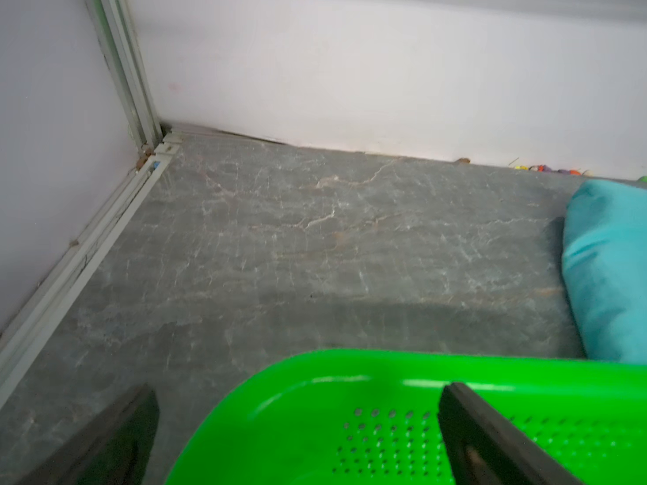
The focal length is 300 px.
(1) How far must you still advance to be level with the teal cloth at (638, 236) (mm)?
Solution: Something like 176 millimeters.
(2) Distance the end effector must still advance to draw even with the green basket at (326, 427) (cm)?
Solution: The green basket at (326, 427) is 2.1 centimeters ahead.
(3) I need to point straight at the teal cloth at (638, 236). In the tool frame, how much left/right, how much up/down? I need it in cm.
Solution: You'd move 31.5 centimeters right and 3.9 centimeters down.
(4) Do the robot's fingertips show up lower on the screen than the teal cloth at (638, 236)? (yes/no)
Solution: Yes.
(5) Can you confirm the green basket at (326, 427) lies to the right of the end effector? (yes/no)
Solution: Yes.
